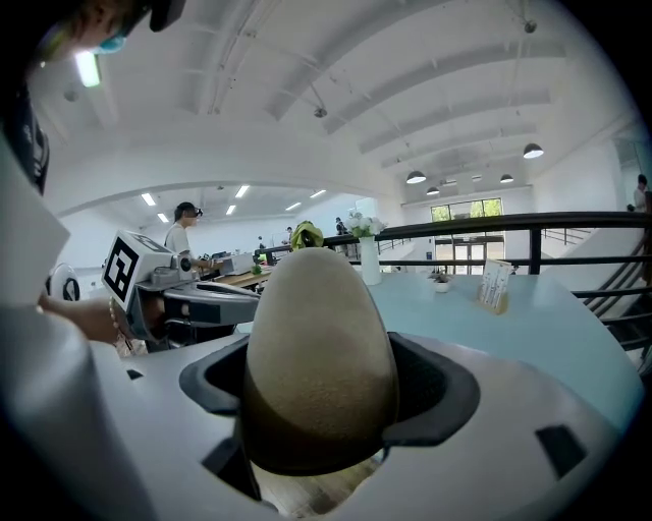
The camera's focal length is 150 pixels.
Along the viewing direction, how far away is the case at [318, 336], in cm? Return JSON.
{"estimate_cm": 7.9}

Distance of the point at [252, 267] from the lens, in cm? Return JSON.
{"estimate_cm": 164.7}

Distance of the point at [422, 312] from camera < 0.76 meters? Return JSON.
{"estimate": true}

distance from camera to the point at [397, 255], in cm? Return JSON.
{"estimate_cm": 483.7}

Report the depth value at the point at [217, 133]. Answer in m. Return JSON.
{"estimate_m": 1.812}

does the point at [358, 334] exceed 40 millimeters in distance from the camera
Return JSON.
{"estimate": true}

